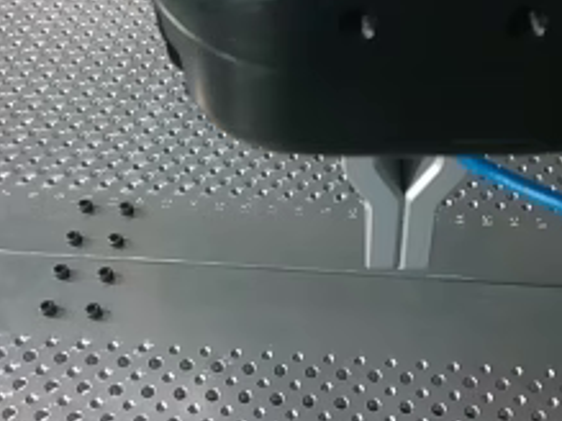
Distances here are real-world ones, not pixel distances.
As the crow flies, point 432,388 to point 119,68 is 396 millimetres.
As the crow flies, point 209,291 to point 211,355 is 50 millimetres.
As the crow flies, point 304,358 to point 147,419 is 102 millimetres.
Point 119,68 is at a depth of 694 millimetres.
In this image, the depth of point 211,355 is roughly 503 millimetres.
